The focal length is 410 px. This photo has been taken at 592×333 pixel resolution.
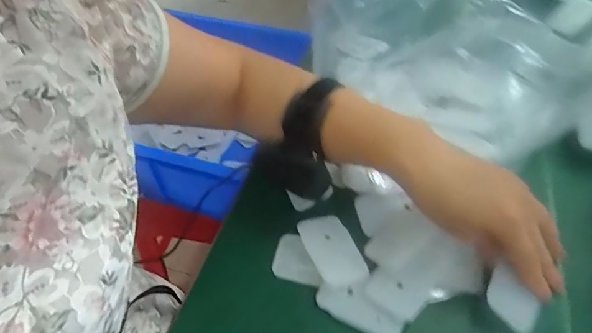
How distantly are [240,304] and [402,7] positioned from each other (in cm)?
30.5

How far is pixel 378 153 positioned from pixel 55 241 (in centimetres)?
22.7

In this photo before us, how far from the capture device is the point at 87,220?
0.702 ft

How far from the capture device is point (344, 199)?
387 mm

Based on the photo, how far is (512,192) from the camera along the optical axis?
28.9 cm

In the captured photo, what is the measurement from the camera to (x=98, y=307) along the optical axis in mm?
209

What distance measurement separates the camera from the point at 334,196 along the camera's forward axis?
389 mm

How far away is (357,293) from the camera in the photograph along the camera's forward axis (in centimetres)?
32.8

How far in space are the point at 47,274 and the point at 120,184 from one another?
0.057 m

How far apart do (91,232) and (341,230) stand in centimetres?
21.3

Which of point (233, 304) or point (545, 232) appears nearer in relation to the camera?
point (545, 232)

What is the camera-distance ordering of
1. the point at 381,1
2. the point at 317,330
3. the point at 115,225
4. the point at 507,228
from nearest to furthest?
the point at 115,225 < the point at 507,228 < the point at 317,330 < the point at 381,1

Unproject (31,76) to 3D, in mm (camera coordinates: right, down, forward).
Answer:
(-118, -40, 181)

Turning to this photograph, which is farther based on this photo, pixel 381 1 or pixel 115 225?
pixel 381 1

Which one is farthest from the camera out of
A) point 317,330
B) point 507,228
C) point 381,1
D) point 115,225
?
point 381,1

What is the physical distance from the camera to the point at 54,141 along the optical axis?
0.190 meters

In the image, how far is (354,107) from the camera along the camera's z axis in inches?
12.97

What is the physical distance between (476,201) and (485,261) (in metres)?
0.053

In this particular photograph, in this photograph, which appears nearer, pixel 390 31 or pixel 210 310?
pixel 210 310

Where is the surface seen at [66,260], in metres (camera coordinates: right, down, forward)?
(-0.114, 0.047, 0.203)

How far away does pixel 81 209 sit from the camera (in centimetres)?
21.3

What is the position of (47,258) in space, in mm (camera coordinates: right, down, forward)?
(-121, 45, 198)

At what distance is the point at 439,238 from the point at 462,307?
55 mm
